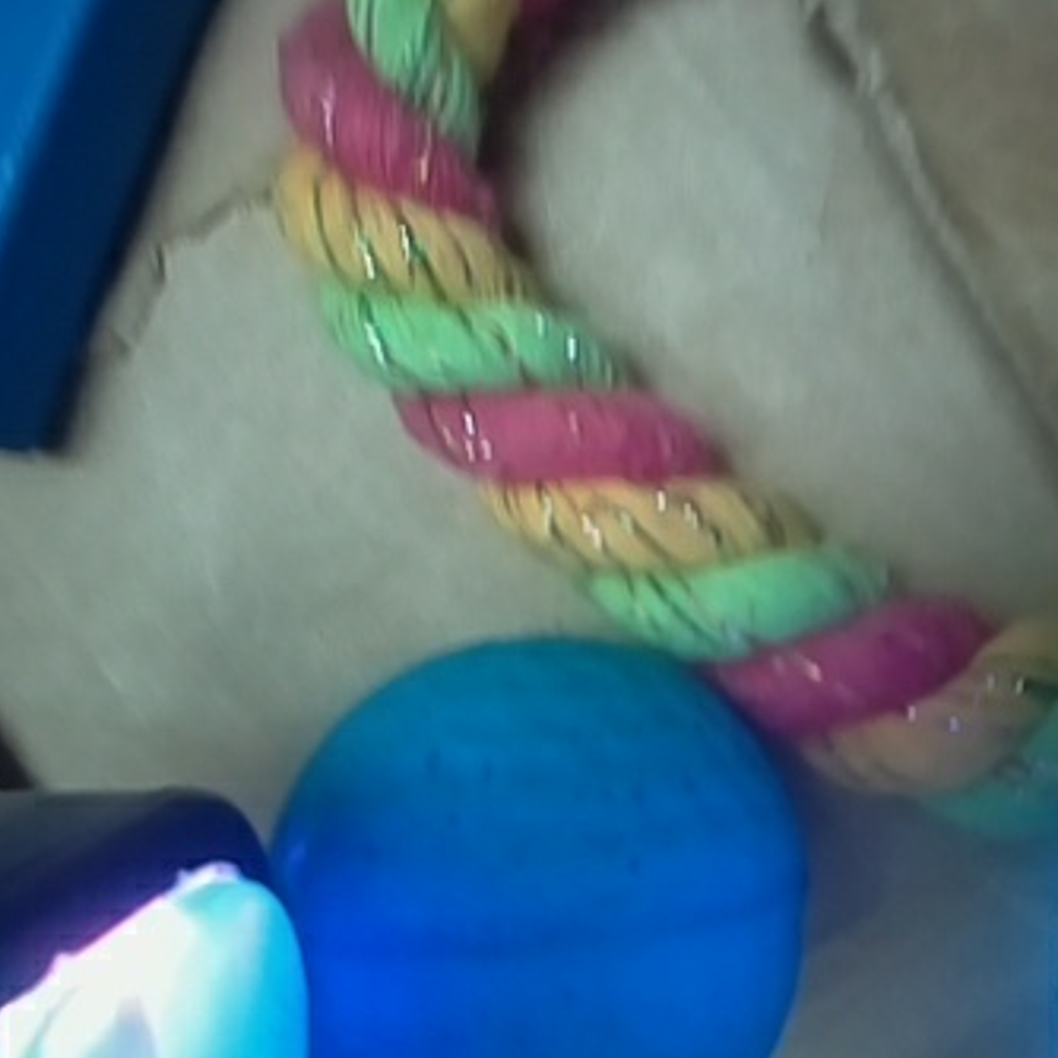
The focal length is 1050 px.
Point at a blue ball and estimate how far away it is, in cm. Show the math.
Pixel: (543, 866)
Endpoints: (306, 959), (802, 871)
Size in the image = √((802 − 306)² + (959 − 871)²) = 504 px
True size ≈ 3.5 cm
Depth = focal length × true size / size in the image = 1050 × 3.5 / 504 = 7.3 cm
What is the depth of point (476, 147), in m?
0.090
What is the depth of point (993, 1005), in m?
0.093
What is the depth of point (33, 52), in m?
0.090
